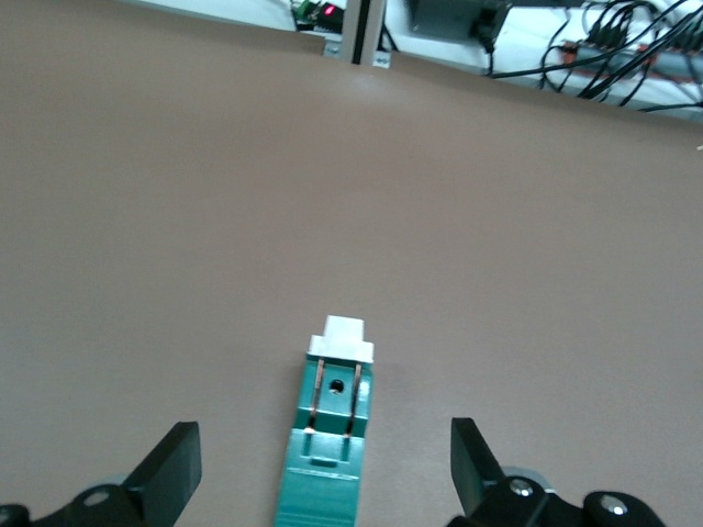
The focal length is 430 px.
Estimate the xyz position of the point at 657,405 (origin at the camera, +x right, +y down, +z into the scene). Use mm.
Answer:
(227, 103, 317)

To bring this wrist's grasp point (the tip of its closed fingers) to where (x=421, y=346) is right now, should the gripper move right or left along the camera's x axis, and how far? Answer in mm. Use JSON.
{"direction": "right", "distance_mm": 59}

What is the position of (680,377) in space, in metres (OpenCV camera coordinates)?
(0.257, 0.086, 0.333)

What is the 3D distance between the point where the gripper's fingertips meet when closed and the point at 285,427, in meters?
0.12

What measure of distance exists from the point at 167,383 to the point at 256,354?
5.9 cm

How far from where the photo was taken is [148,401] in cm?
26.7

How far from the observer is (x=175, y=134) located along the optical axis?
0.39 meters

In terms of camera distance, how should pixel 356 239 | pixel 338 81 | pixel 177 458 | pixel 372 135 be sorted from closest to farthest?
pixel 177 458 → pixel 356 239 → pixel 372 135 → pixel 338 81

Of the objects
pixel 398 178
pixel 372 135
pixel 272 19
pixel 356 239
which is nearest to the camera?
pixel 356 239

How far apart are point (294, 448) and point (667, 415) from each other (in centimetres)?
27.7

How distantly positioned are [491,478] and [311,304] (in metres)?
0.22

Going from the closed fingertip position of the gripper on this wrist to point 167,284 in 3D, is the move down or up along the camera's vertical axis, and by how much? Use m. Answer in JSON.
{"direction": "up", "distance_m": 0.050}

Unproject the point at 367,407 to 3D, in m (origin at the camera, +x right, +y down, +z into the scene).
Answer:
(0.007, 0.078, 0.237)

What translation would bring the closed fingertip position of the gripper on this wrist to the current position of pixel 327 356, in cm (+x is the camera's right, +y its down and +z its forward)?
(-0.5, -1.1, 8.4)

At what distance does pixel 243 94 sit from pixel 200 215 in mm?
159

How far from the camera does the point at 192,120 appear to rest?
0.40 m

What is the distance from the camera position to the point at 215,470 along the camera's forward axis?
0.25 metres

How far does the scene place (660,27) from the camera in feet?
1.71

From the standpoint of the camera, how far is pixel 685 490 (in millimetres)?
287

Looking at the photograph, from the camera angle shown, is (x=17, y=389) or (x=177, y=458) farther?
(x=17, y=389)

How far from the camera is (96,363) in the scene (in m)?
0.27

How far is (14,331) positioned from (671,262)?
0.54 metres

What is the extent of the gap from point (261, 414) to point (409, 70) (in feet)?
1.35

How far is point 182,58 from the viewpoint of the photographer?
449 millimetres

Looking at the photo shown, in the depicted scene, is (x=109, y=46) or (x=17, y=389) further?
(x=109, y=46)

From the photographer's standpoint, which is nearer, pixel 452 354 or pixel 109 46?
pixel 452 354

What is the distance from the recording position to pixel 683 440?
0.30m
